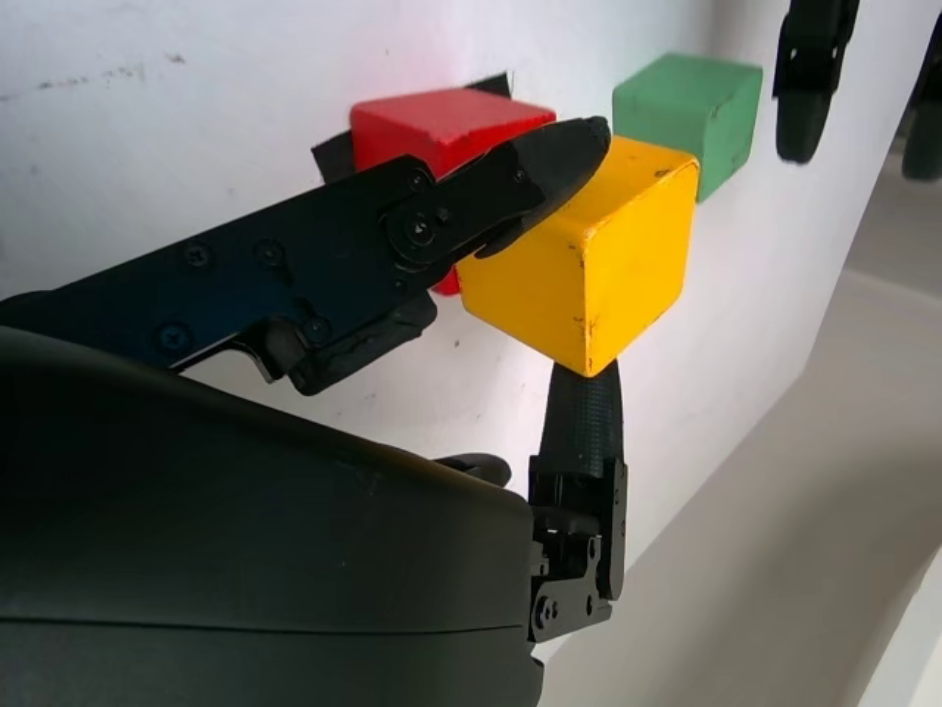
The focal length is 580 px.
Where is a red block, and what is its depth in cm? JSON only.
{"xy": [440, 120], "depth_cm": 16.1}
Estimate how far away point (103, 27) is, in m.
0.13
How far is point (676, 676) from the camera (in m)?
0.77
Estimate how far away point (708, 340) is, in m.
0.54
